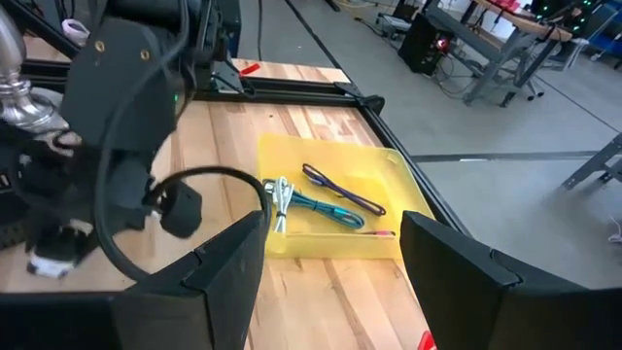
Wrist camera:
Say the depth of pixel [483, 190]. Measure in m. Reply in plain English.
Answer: The camera is 2.22 m from pixel [483, 190].
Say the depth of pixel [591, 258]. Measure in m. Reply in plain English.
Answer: The camera is 2.01 m from pixel [591, 258].
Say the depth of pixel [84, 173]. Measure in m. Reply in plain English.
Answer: The camera is 0.21 m from pixel [84, 173].
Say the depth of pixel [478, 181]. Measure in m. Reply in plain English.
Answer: The camera is 2.29 m from pixel [478, 181].
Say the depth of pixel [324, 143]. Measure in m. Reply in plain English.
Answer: The camera is 0.53 m from pixel [324, 143].
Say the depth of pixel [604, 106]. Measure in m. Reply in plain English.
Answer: The camera is 3.94 m from pixel [604, 106].
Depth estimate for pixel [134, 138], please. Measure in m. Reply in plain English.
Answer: Roughly 0.20 m from the viewpoint.
